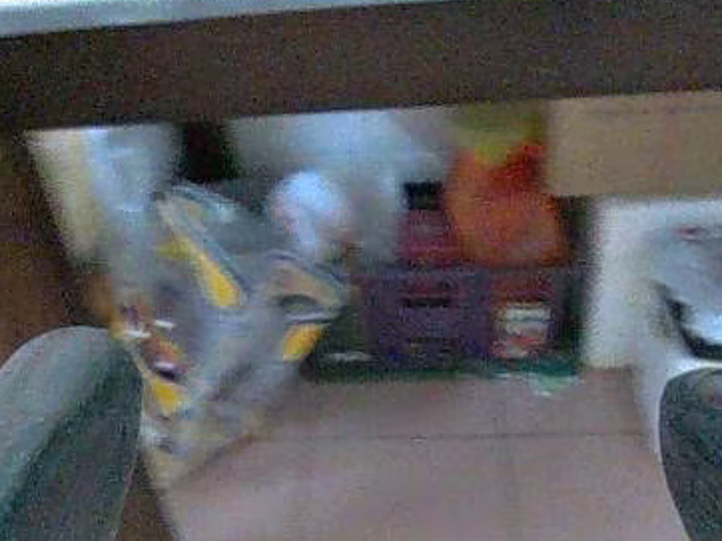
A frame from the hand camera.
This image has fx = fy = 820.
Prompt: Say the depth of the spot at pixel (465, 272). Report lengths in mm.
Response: 1133 mm.

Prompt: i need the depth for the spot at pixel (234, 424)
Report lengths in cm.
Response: 108.9 cm.

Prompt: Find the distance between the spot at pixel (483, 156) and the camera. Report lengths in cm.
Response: 110.4 cm.

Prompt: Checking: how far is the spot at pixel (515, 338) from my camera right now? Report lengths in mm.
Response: 1202 mm.

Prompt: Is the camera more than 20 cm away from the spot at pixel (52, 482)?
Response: No.

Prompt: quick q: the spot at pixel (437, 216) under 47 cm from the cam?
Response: No.

